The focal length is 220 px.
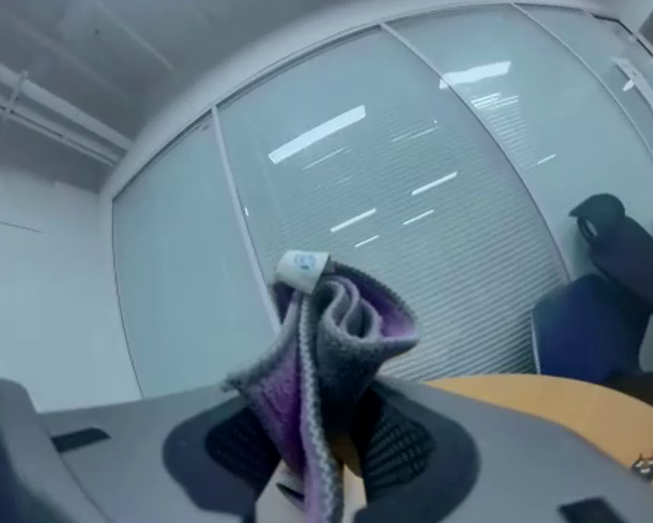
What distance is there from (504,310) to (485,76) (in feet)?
3.468

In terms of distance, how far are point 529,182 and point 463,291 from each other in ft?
1.658

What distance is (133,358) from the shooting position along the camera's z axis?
1.051 m

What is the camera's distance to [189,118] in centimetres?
114.2

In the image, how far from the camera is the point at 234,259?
924 millimetres

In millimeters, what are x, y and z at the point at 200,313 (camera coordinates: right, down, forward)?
(-583, 244, 940)

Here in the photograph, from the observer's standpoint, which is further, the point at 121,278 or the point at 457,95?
the point at 121,278

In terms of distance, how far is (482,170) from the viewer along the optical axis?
701 millimetres

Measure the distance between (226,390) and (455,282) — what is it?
780mm

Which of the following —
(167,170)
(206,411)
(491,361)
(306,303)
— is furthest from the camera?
(167,170)

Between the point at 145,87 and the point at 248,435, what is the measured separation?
2.633 metres

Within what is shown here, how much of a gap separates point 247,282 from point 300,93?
95.7 centimetres

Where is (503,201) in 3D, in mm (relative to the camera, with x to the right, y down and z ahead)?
(639, -215, 669)

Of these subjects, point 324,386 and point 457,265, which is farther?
point 457,265

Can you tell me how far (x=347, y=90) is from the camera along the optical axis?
2.933 feet

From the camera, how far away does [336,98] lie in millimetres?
905

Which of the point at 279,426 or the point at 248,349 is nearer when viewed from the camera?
the point at 279,426

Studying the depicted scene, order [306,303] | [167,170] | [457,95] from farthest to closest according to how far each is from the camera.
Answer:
[167,170] → [457,95] → [306,303]

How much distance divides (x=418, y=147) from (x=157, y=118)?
71.96 inches

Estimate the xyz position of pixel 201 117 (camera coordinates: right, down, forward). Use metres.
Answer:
(-0.766, -0.882, 1.122)

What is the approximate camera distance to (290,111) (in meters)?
0.960

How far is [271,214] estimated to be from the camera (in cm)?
90.6

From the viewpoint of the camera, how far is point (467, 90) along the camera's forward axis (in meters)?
0.744
